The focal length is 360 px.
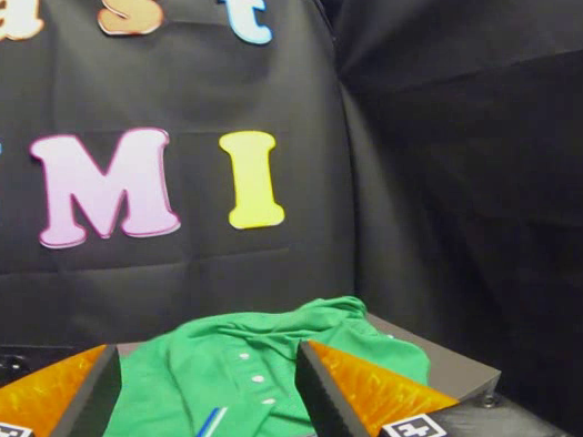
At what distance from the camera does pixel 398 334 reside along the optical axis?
438 mm

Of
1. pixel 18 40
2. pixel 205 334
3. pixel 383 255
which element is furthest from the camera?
pixel 383 255

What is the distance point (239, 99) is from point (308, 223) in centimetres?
45.7

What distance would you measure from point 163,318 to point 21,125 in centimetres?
66.8

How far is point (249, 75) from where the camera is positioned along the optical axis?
3.310 feet

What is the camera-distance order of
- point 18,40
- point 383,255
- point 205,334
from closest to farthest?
point 205,334 < point 18,40 < point 383,255

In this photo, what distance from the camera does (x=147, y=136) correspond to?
2.781 ft

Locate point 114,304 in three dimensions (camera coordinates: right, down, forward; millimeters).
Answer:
(-419, 250, 790)

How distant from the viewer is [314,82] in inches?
42.57

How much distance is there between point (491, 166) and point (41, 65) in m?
1.145

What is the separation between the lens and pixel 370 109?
1.031 metres

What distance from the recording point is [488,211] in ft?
2.584

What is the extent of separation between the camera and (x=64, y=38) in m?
0.717

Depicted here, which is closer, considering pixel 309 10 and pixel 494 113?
pixel 494 113

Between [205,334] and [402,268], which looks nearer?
[205,334]

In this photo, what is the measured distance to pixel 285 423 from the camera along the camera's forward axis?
26.4 cm

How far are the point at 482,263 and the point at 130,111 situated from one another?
0.997m

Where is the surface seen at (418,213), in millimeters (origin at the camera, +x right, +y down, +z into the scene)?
(359, -12, 983)

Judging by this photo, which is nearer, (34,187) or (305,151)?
(34,187)

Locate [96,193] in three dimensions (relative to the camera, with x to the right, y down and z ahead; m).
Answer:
(-0.463, -0.065, 0.776)

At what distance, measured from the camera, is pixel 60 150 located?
72.6 centimetres

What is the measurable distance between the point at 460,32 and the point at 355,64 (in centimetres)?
39.5

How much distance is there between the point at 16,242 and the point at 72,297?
0.679ft
